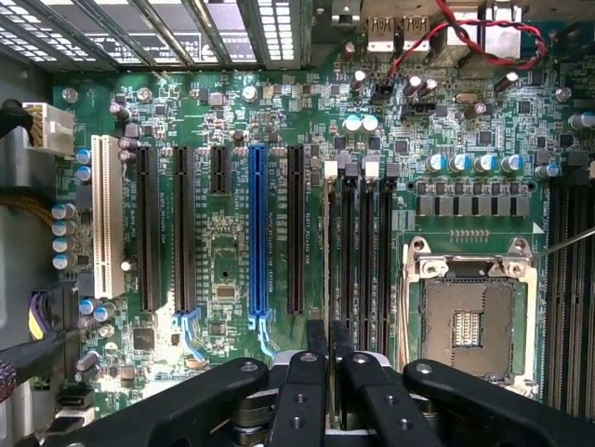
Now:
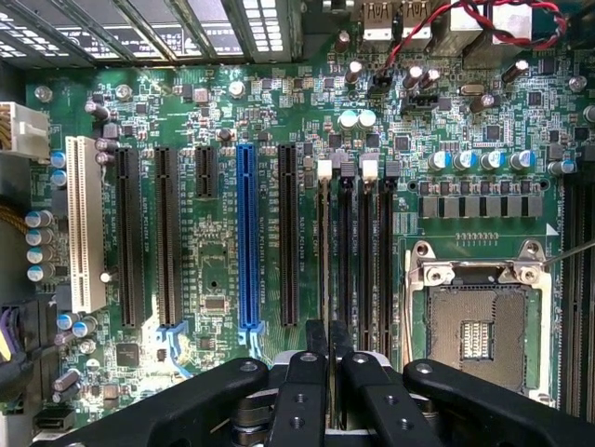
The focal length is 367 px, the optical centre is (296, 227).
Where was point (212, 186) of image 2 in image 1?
[226, 183]
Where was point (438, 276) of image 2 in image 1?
[433, 269]
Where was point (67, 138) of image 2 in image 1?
[92, 136]
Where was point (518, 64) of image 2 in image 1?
[508, 76]
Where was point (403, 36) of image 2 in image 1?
[404, 49]
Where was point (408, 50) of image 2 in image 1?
[408, 60]
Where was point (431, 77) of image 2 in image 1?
[429, 86]
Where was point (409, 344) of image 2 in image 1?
[405, 332]
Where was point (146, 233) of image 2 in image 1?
[163, 225]
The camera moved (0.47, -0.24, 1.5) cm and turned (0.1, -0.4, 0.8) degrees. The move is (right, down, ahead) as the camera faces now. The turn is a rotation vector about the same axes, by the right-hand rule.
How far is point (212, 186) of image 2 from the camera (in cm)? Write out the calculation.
In image 1: (226, 183)
Lens distortion: small
Without the rotation = (226, 183) rotated by (-0.1, 0.4, -0.8) degrees = (228, 185)
Shift in x = 228 − 212 = 16 px
Pixels from centre = 228 − 296 = -68 px
Depth = (focal length × move right − pixels from centre × move ahead) / shift = (367 × 0.47 − (-68) × 1.5) / 16 = (172.49 − (-102)) / 16 = 274.49 / 16 = 17.2 cm
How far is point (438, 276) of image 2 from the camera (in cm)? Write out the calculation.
In image 1: (433, 269)
Lens distortion: small
Without the rotation = (433, 269) rotated by (-0.1, 0.4, -0.8) degrees = (437, 268)
Shift in y = 268 − 276 = -8 px, too small to triangulate
Estimated depth ≈ 18.2 cm
